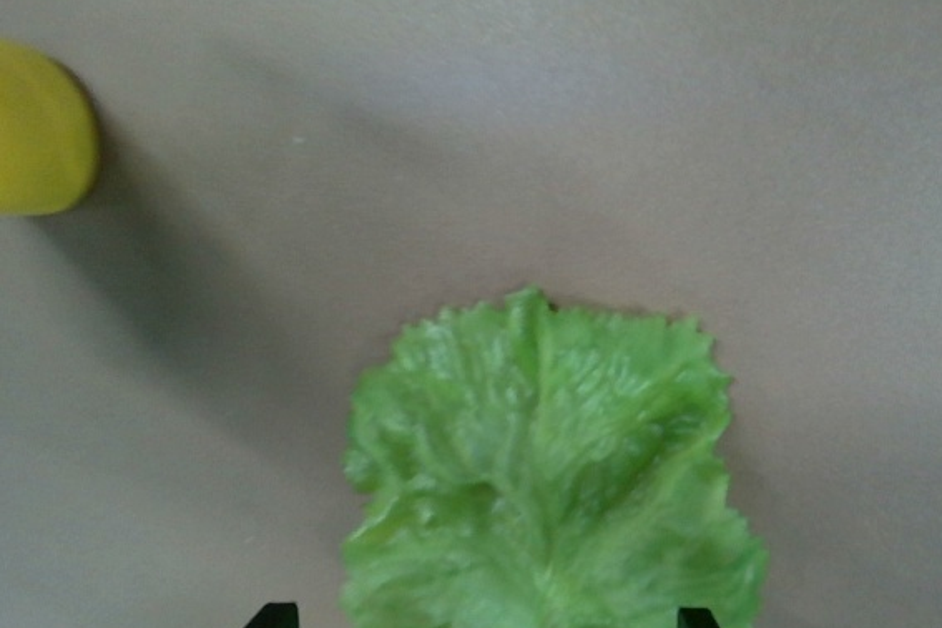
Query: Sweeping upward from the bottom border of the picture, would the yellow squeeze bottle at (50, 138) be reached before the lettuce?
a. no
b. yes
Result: a.
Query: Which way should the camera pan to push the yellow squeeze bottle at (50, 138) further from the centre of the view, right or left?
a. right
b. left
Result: a.
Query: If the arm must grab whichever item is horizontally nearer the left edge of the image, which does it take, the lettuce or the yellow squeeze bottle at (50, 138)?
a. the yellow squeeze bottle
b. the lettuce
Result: a.
